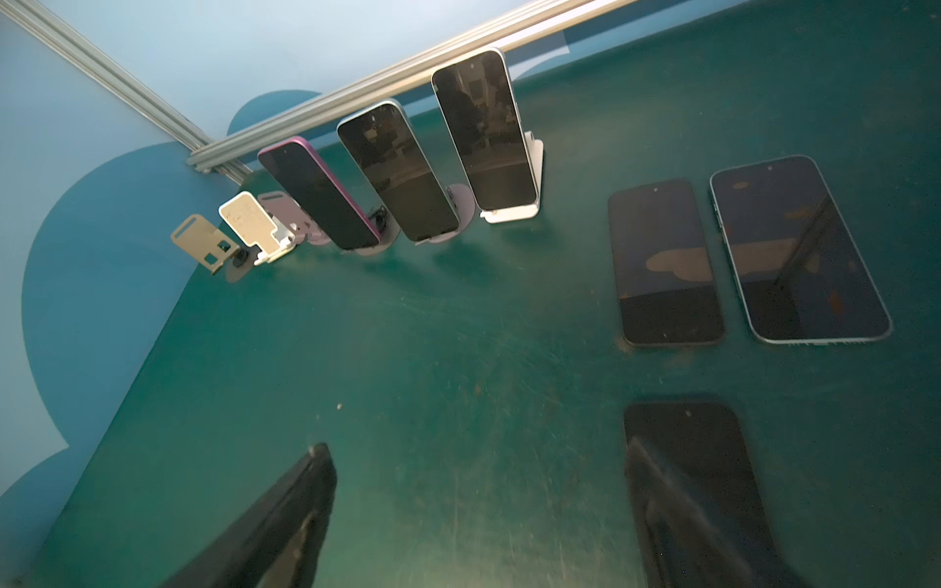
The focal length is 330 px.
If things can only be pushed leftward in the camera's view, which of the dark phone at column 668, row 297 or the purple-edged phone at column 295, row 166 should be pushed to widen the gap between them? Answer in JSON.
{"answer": "the purple-edged phone"}
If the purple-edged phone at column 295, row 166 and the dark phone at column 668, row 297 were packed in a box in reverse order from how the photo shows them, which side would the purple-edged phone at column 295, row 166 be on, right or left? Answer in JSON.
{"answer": "right"}
